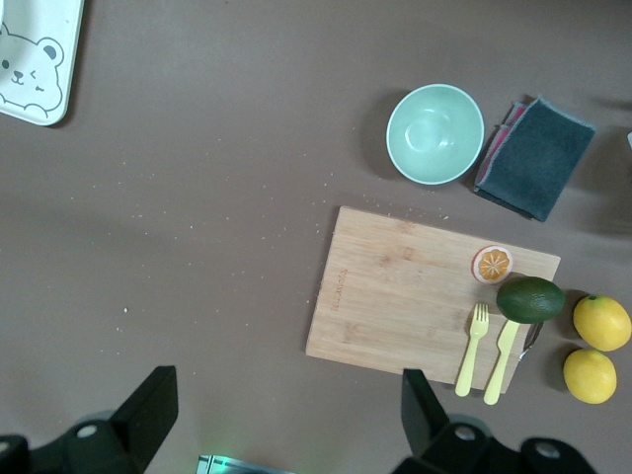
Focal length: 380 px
**Question:** How far the fingers are from the wooden cutting board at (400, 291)? Reply in plain English.
**Answer:** The separation between the fingertips and the wooden cutting board measures 42.0 cm.

